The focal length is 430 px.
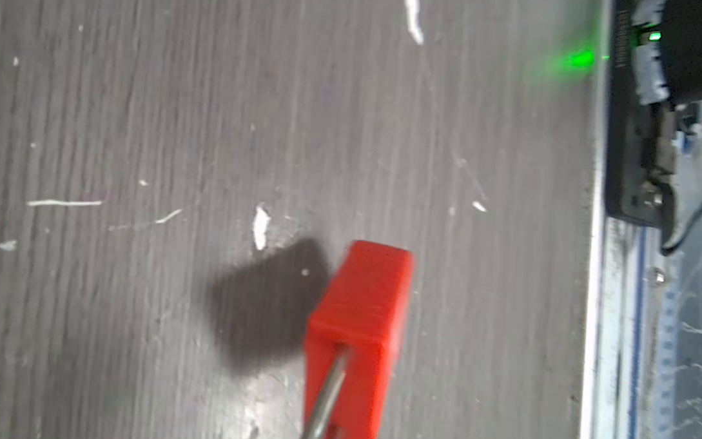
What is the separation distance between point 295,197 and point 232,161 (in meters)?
0.025

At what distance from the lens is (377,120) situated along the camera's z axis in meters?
0.171

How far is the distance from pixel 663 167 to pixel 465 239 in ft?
0.564

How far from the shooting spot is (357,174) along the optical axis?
0.538 feet

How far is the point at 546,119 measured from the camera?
0.249 metres

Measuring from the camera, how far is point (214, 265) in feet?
0.417

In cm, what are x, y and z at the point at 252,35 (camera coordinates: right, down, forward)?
(-3.2, -5.5, 13.6)

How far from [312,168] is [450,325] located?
95mm

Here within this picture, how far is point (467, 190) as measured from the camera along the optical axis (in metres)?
0.206

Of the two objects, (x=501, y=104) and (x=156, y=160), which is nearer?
(x=156, y=160)

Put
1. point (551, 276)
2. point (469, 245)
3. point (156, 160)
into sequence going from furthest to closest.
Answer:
point (551, 276) > point (469, 245) > point (156, 160)

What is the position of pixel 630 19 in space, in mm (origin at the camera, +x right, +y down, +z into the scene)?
(163, -112, 289)

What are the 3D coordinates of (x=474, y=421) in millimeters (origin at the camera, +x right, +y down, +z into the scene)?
(55, 88, 209)

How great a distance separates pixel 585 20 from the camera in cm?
27.6

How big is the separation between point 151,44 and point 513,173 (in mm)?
178

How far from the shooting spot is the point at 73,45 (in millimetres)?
103

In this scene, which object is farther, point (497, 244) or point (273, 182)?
point (497, 244)

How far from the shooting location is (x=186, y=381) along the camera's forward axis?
121 mm

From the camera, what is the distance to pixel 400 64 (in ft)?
0.589

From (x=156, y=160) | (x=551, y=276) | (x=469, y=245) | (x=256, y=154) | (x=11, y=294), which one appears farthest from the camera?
(x=551, y=276)

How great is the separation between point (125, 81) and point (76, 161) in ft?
0.081

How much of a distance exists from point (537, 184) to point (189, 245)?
0.619 feet

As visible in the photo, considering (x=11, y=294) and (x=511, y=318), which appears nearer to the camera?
(x=11, y=294)
